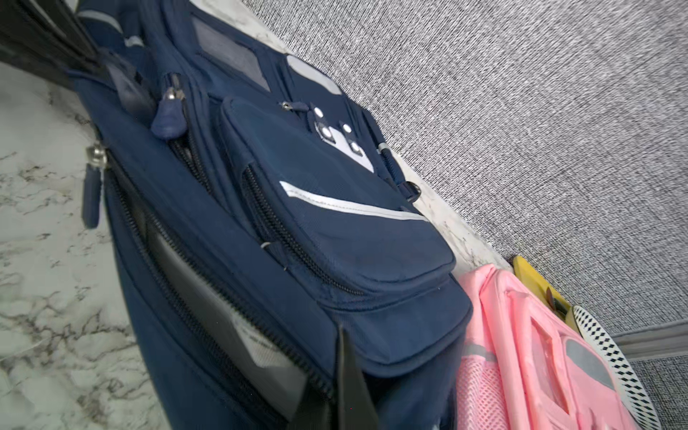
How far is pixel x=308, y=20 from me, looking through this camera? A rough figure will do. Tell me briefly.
Its depth is about 49 cm.
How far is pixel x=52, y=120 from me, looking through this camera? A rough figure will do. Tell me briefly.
Its depth is about 18 cm.
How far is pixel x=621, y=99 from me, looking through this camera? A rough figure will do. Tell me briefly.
Its depth is about 39 cm.
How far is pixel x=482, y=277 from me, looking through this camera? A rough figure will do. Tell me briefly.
Its depth is about 30 cm.
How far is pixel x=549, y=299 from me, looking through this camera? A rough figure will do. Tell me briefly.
Its depth is about 50 cm.
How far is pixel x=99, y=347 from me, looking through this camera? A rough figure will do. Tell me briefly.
Its depth is about 14 cm.
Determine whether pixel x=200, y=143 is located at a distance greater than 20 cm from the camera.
no
